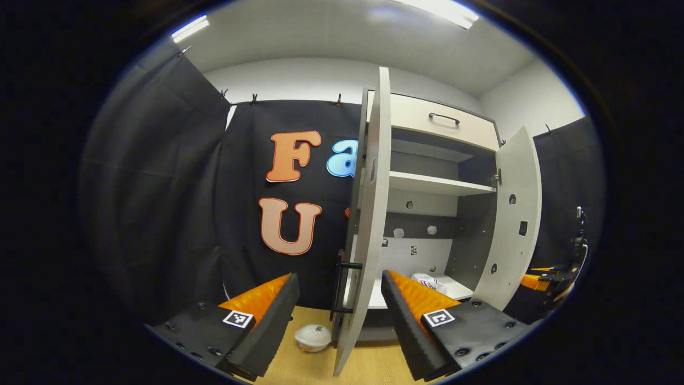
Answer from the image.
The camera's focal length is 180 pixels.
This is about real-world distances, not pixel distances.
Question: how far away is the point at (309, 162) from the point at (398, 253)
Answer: 653 mm

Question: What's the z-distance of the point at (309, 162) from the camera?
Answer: 871 mm

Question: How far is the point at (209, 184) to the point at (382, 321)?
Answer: 1132 mm

